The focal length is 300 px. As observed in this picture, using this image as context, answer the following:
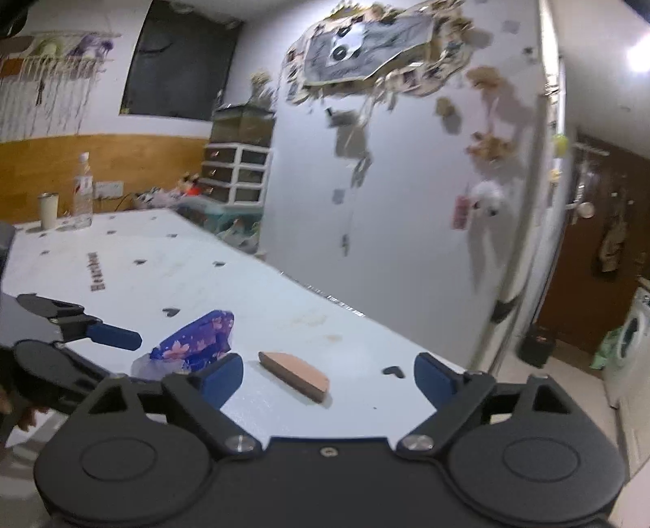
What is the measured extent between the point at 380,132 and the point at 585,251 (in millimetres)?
2303

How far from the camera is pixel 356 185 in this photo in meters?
1.082

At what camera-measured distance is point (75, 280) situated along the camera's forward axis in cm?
39.7

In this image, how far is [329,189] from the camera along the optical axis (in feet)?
3.850

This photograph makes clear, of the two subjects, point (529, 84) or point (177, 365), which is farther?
point (529, 84)

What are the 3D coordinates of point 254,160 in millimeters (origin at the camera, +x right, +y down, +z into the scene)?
(-372, -581, 1331)

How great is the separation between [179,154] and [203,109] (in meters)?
0.343

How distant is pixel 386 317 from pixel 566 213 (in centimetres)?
210.2

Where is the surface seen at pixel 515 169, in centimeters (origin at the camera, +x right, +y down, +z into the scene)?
(51.7, -31.8, 69.9)

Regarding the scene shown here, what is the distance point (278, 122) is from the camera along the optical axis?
1324 millimetres

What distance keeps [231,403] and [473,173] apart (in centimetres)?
85.1

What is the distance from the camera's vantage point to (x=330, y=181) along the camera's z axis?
1.164 meters

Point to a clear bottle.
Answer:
(83, 190)

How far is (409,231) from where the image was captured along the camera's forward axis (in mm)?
966

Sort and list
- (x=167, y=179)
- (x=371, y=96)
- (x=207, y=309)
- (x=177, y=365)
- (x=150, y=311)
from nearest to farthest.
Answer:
1. (x=177, y=365)
2. (x=150, y=311)
3. (x=207, y=309)
4. (x=371, y=96)
5. (x=167, y=179)

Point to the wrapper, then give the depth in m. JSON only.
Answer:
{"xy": [194, 340], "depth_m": 0.248}

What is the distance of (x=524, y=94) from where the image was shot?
61.7 cm

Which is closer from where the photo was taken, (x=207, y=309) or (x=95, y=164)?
(x=207, y=309)

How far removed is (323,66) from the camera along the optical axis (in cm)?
106.5

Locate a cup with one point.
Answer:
[48,211]
